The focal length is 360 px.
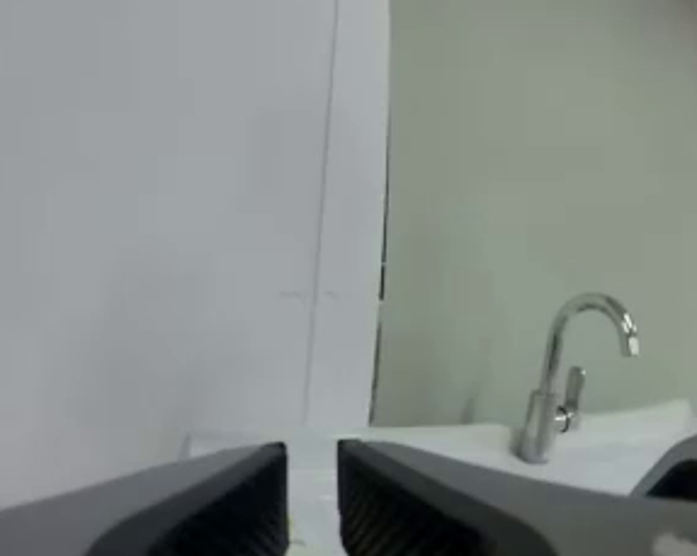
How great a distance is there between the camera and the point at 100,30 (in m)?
0.473

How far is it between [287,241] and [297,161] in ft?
0.398

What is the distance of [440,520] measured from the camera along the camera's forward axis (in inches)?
2.71

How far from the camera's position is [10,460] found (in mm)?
406

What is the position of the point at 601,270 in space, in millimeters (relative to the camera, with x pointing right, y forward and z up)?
(598, 793, 15)

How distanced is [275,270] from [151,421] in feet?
0.928

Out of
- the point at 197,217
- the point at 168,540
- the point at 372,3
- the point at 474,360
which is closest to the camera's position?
the point at 168,540

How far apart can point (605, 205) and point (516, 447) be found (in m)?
0.636

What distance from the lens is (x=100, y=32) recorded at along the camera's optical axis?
0.472 meters

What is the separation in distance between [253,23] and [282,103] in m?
0.168

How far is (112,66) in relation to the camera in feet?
1.556

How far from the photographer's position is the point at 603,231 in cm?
80.2

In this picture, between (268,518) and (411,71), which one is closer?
(268,518)

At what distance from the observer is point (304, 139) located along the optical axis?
0.521 metres

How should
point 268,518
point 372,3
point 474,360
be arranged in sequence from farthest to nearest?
point 474,360, point 372,3, point 268,518

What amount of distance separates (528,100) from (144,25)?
82.5 centimetres

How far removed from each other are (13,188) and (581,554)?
0.717 m

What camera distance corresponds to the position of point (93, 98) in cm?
46.6

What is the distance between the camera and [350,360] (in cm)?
51.2

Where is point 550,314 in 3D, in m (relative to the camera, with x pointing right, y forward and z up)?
(0.437, 0.755, -0.079)

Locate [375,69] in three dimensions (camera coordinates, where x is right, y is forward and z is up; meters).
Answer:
(0.050, 0.549, 0.340)

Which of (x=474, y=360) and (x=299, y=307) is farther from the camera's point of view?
(x=474, y=360)

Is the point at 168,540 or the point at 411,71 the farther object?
the point at 411,71
